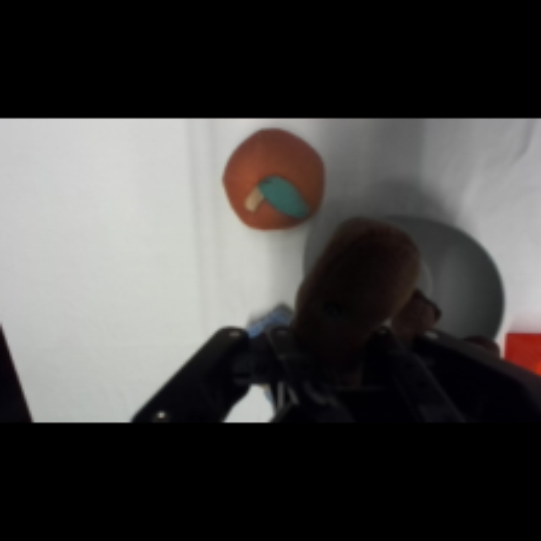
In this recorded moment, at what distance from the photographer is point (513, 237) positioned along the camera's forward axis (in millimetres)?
283

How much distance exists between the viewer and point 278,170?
252mm

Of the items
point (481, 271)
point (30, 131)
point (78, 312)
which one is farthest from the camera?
point (78, 312)

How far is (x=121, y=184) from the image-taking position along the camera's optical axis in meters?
0.355

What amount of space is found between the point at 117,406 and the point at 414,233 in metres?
0.488

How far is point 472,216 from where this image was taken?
0.937 feet

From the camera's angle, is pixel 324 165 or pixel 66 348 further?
pixel 66 348

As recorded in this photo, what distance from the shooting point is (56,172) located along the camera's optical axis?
14.57 inches

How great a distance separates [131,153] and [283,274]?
22.8cm

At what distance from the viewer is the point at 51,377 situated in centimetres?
47.4

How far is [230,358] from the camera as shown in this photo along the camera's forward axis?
106mm

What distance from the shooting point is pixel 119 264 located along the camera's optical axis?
1.271 ft

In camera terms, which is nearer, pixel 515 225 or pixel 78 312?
pixel 515 225

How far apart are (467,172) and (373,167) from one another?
0.282 ft

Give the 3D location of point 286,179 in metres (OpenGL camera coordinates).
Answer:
(0.013, 0.081, -0.251)

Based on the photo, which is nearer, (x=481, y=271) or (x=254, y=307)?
(x=481, y=271)

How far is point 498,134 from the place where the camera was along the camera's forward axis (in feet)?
0.864

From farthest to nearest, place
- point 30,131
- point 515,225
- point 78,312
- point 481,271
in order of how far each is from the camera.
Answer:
point 78,312, point 30,131, point 515,225, point 481,271

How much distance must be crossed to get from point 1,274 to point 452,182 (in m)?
0.605

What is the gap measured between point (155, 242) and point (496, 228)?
0.373 m

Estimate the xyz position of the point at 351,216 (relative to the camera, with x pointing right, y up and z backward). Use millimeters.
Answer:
(84, 62, -309)

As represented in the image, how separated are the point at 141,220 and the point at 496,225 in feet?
1.275

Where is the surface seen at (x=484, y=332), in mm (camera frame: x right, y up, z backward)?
(190, -52, -261)
